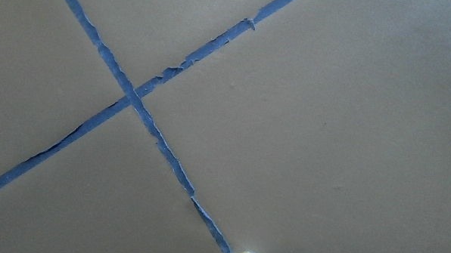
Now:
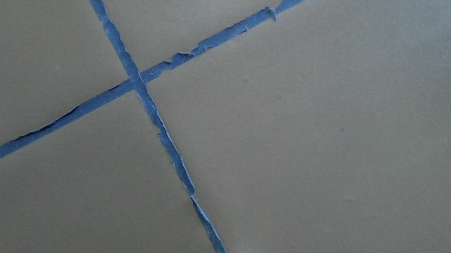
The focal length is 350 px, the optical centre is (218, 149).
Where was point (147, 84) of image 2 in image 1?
[142, 98]
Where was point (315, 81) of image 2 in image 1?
[296, 82]
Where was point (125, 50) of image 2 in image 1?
[120, 69]
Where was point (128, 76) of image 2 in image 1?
[124, 93]
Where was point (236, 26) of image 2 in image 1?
[219, 38]
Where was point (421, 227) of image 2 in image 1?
[407, 207]
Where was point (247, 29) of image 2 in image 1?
[229, 40]
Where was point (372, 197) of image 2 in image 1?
[359, 183]
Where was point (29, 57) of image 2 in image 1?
[33, 84]
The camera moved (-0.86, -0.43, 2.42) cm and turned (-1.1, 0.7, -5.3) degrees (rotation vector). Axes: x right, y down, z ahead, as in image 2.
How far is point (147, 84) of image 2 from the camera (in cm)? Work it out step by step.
Match in image 1: (142, 98)
Lens distortion: small
Corrected for the turn = (142, 98) rotated by (1.1, -0.7, 5.3) degrees = (143, 84)
Shift in x = 143 - 147 = -4 px, too small to triangulate
Estimated depth ≈ 29.2 cm
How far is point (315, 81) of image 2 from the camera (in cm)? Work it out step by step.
Match in image 1: (296, 82)
Lens distortion: small
Corrected for the turn = (296, 82) rotated by (1.1, -0.7, 5.3) degrees = (298, 83)
Shift in x = 298 - 315 = -17 px
Pixels from centre = 298 - 218 = 80 px
Depth = (focal length × move right - pixels from centre × move ahead) / shift = (350 × (-0.86) - 80 × 2.42) / (-17) = (-301 - 193.6) / (-17) = -494.6 / (-17) = 29.1 cm
